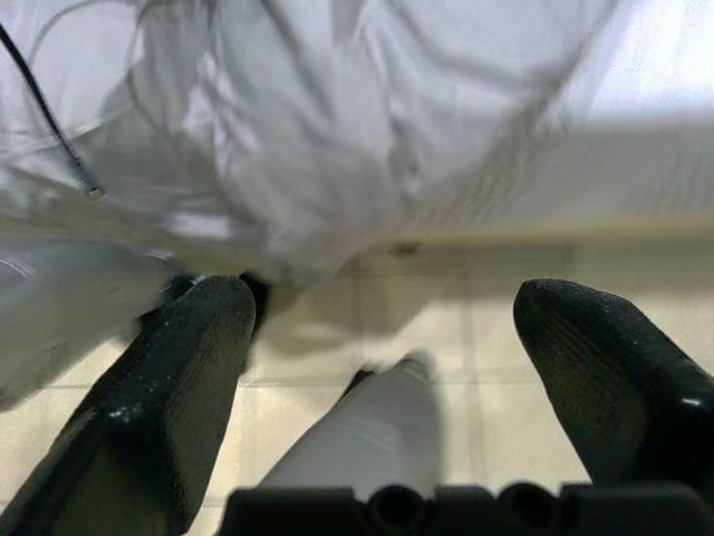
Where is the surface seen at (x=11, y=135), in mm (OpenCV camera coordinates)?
(-266, -97, 346)

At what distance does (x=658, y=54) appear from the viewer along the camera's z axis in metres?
0.334

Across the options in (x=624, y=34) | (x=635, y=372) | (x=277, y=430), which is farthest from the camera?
(x=277, y=430)

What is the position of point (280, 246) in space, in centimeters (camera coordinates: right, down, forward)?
(-7.9, -1.7, 46.5)

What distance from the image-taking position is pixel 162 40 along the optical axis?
34.8cm

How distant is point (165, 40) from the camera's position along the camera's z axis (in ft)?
1.140

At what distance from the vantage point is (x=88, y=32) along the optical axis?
1.141ft

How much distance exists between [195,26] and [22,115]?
148mm

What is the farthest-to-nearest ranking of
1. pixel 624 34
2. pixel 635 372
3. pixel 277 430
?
pixel 277 430 > pixel 624 34 > pixel 635 372

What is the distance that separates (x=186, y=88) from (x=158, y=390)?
1.122 feet

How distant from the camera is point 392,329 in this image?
0.752 meters

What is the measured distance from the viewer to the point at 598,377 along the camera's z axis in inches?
2.85

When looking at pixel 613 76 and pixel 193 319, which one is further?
pixel 613 76

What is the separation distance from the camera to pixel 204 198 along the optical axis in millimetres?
411

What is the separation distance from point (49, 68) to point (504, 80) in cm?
34.4

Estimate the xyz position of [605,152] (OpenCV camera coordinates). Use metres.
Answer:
(0.199, -0.088, 0.360)

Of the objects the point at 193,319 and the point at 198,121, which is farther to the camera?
the point at 198,121

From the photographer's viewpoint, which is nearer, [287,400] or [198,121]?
[198,121]

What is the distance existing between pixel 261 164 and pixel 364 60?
4.61 inches

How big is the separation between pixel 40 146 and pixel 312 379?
0.508 meters

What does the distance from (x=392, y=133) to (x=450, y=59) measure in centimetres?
6.7

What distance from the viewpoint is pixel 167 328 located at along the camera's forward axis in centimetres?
7.3

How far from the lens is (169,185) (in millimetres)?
398
